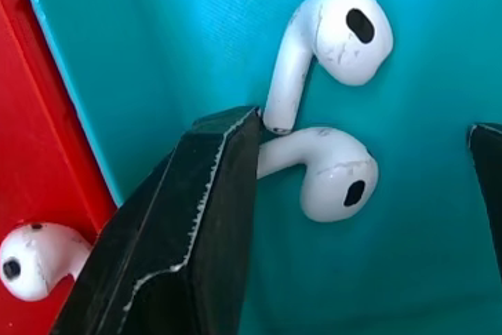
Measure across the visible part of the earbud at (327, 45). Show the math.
Physical size ~ 2.3 cm
Edge pixels: (272, 82), (382, 11)
Size in pixels = sqrt((382 - 272)**2 + (82 - 11)**2) = 131 px
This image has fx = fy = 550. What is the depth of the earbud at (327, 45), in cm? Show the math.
Depth = focal length * physical size / size in pixels = 550 * 2.3 / 131 = 9.7 cm
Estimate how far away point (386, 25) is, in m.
0.095
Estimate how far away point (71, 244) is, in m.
0.106
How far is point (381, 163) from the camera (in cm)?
10.5
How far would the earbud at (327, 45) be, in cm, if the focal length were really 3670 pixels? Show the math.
Depth = focal length * physical size / size in pixels = 3670 * 2.3 / 131 = 64.4 cm
